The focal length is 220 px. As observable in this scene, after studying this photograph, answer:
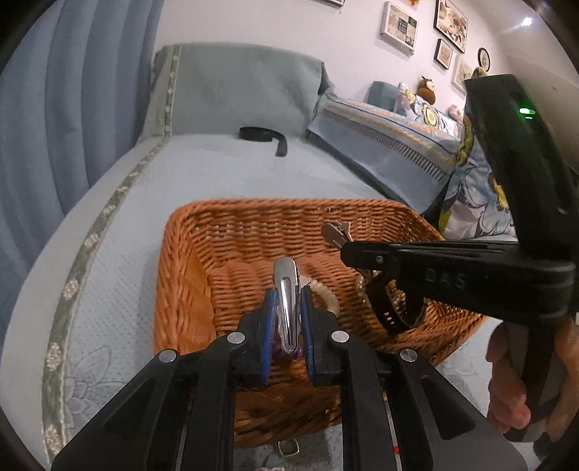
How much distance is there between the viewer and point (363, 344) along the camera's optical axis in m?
0.072

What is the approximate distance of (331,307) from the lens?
0.551ft

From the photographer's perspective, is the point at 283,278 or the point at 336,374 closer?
the point at 336,374

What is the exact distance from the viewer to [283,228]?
228 millimetres

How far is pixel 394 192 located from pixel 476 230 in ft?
0.736

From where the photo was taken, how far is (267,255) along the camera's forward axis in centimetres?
22.9

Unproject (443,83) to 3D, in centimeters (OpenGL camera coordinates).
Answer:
(121.9, 123.7, -111.1)

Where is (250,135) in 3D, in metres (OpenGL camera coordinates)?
(-0.146, 0.398, -0.777)

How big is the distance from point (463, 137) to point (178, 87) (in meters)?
0.985

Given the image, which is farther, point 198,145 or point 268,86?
point 268,86

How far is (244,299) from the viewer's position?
18.1 cm

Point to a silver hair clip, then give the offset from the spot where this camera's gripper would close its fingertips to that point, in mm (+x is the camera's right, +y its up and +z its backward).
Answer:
(285, 290), offset (-2, 5, 1)

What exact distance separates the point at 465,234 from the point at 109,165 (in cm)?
94.7

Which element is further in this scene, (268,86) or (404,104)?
(404,104)

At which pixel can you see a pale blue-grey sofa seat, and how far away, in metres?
(224,174), 0.429 metres

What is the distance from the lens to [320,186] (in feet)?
1.477

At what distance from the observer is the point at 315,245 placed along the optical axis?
24.5cm

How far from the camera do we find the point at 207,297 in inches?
6.64

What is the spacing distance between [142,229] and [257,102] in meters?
0.809
